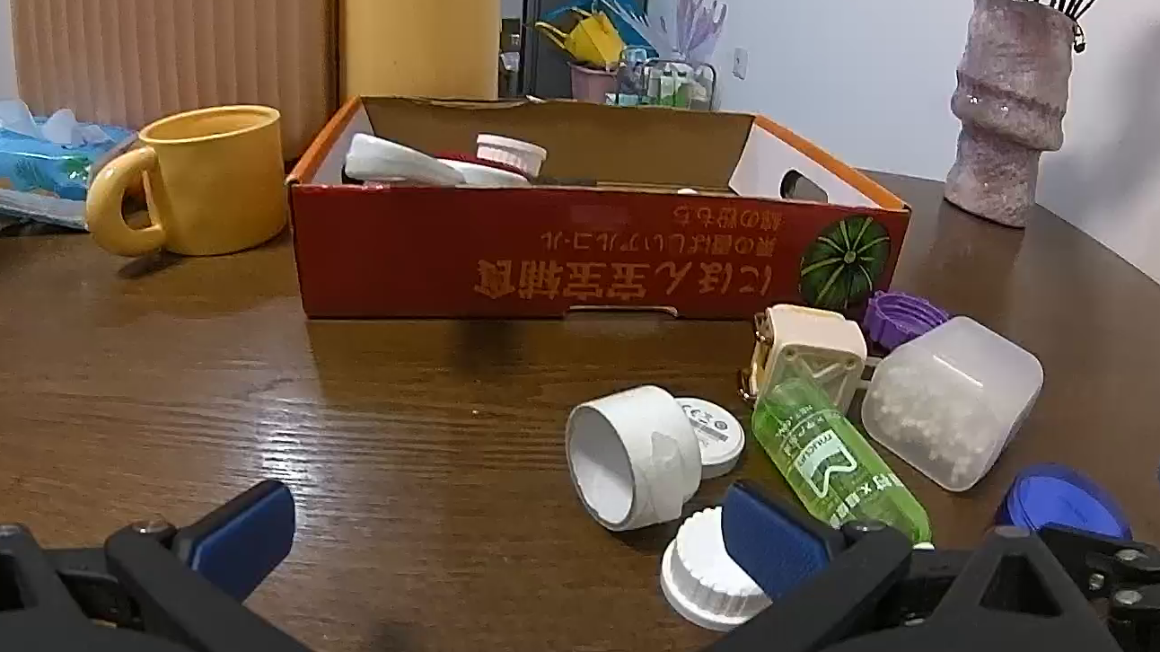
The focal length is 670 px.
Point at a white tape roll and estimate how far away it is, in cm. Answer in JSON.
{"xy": [635, 461], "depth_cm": 19.2}
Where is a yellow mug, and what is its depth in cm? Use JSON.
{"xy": [210, 169], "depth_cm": 36.5}
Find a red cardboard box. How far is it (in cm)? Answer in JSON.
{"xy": [610, 234], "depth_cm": 31.4}
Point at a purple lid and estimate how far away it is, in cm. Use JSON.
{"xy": [894, 319], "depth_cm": 32.2}
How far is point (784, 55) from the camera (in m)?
1.529
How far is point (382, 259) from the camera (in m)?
0.312
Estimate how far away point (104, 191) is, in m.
0.333
